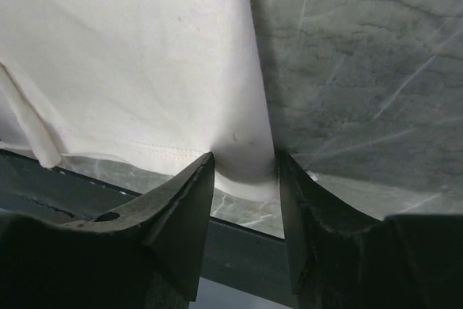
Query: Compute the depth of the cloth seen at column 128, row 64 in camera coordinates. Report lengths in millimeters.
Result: From the lens, the cloth seen at column 128, row 64 is about 132 millimeters away.
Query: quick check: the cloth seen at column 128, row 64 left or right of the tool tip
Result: To bring the tool in line with the cloth seen at column 128, row 64, nudge it left.
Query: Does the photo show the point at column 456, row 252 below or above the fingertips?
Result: The point at column 456, row 252 appears below the fingertips in the photo.
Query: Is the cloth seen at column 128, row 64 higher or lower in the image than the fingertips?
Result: In the image, the cloth seen at column 128, row 64 appears higher than the fingertips.
